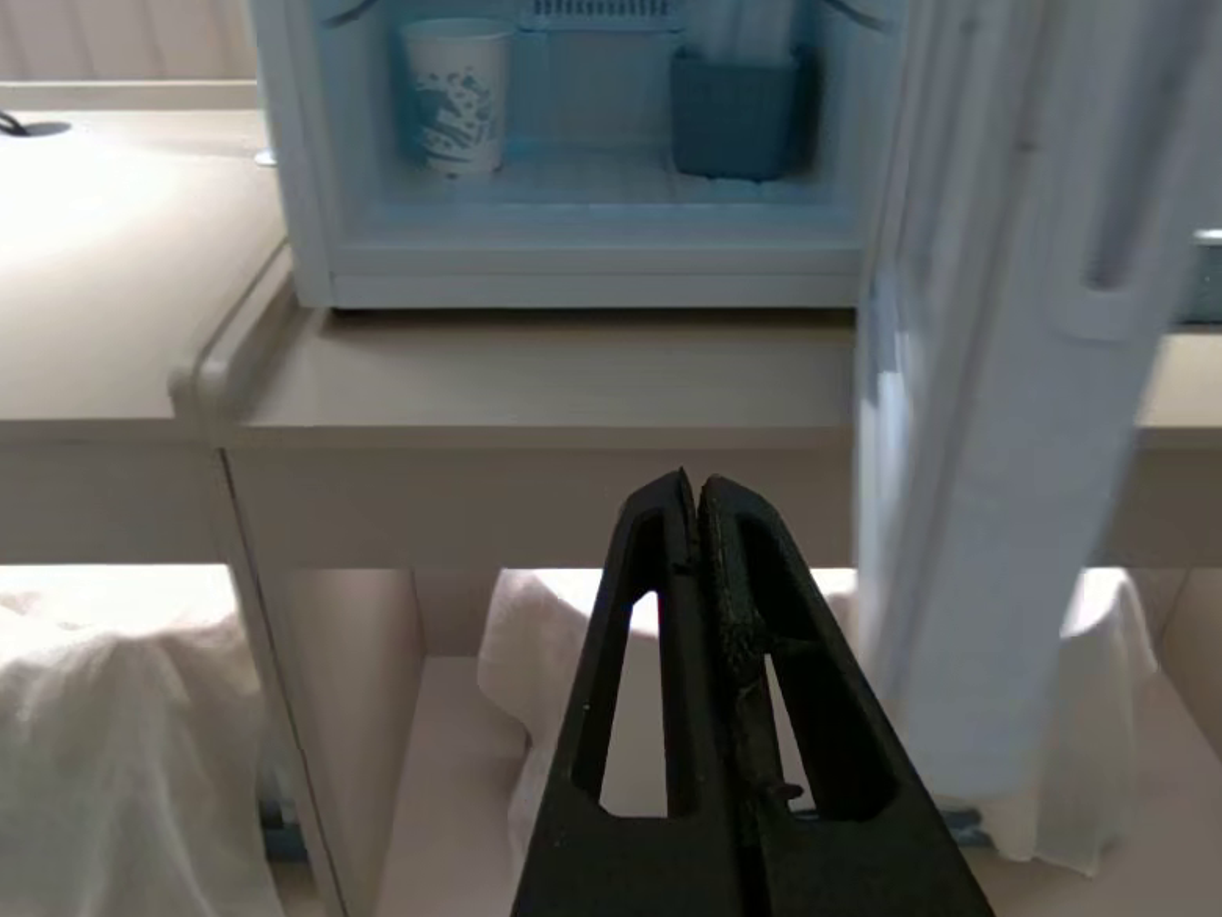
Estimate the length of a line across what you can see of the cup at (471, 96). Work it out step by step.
Physical size ~ 6.0 cm
Endpoints: (414, 96), (505, 96)
Size in the image = 505 - 414 = 91 px
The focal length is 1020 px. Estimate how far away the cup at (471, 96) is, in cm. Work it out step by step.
Depth = focal length * physical size / size in the image = 1020 * 6.0 / 91 = 67.3 cm
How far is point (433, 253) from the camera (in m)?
0.605
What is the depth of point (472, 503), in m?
0.574
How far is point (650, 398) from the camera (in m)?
0.565
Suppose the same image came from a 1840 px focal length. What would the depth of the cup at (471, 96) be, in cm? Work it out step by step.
Depth = focal length * physical size / size in the image = 1840 * 6.0 / 91 = 121.3 cm
